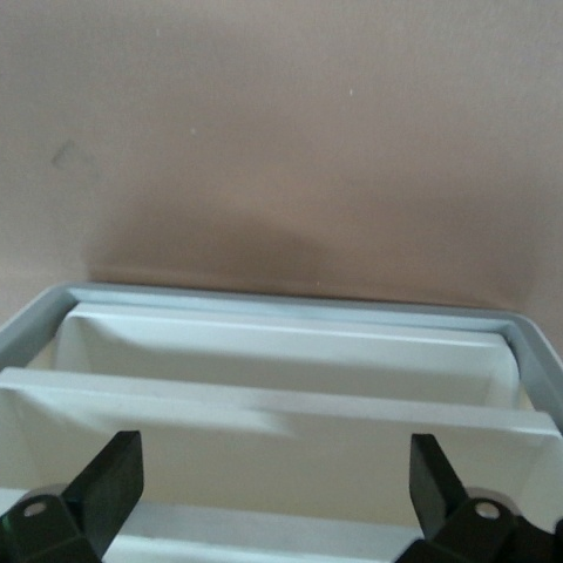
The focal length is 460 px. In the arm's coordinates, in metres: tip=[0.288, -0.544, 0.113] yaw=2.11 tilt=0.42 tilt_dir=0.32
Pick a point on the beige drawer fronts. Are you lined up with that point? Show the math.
Beige drawer fronts: at (268, 411)
Spot straight below the gripper: (289, 390)
Offset right in the picture ≈ -0.008 m
Offset up in the picture ≈ -0.006 m
Picture right, in the arm's axes = (cos(yaw), sin(yaw)) = (cos(2.11), sin(2.11)) = (-0.513, 0.858)
Picture up, in the arm's axes = (-sin(yaw), cos(yaw)) = (-0.858, -0.513)
Move = offset right * picture right + offset up * picture up = -0.008 * (-0.513, 0.858) + (-0.006) * (-0.858, -0.513) = (0.009, -0.004) m
Target = tip + move = (0.288, -0.544) + (0.009, -0.004) = (0.297, -0.548) m
Distance to move = sqrt(0.009^2 + (-0.004)^2) = 0.010 m
Lined up (within 0.02 m)? 0.010 < 0.02, so yes
